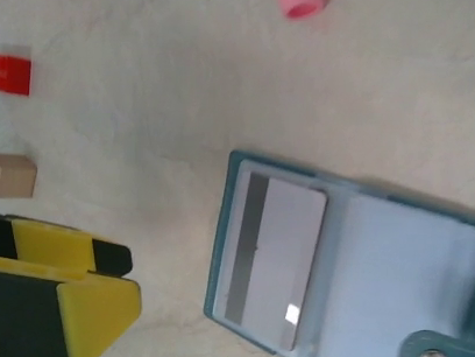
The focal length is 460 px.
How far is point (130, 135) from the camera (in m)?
0.324
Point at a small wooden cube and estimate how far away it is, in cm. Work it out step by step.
Position in the image: (13, 175)
Edge pixels: (9, 154), (9, 197)
Span in pixels = 197 - 154 = 43 px
True span ≈ 3.8 cm
Depth = focal length * true span / span in pixels = 460 * 3.8 / 43 = 40.7 cm
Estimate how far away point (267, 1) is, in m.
0.246
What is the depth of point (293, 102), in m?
0.240
